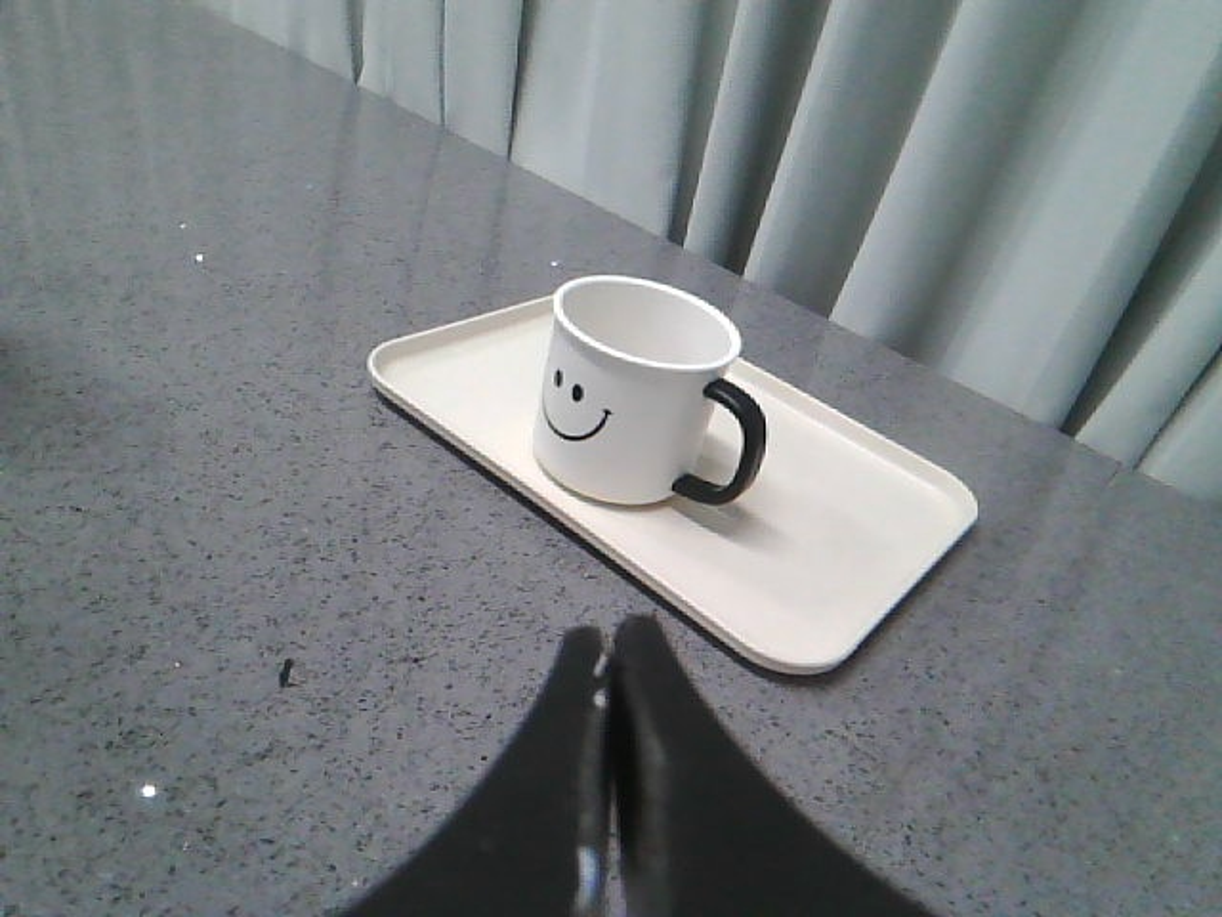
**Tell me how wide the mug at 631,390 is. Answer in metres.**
About 0.105 m

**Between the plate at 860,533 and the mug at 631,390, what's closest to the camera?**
The mug

